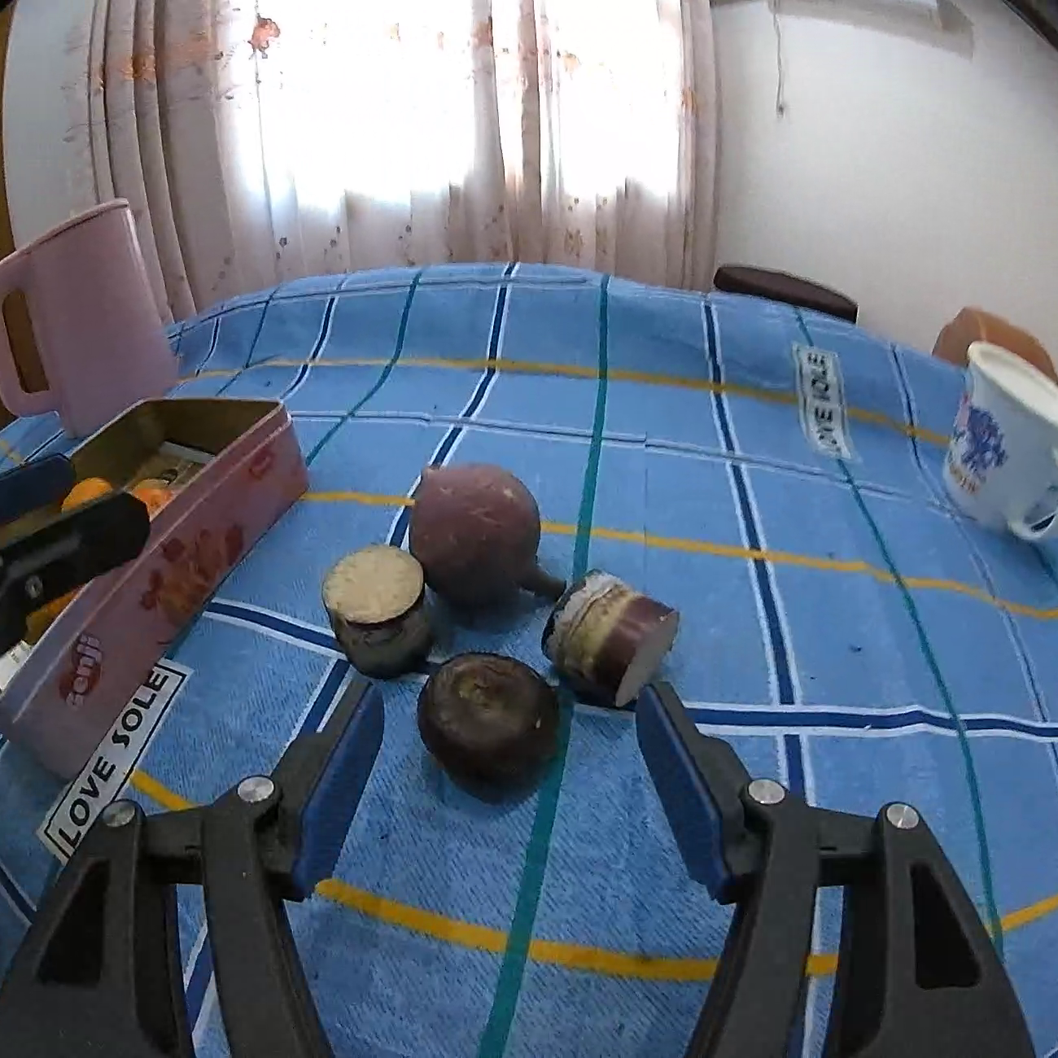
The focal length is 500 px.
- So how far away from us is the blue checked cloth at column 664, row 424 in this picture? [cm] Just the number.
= 27.0
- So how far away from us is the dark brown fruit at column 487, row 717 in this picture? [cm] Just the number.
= 12.4
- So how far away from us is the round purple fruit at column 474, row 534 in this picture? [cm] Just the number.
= 15.1
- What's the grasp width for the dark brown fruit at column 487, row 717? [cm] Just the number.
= 4.0
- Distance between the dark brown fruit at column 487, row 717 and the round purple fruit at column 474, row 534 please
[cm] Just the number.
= 5.5
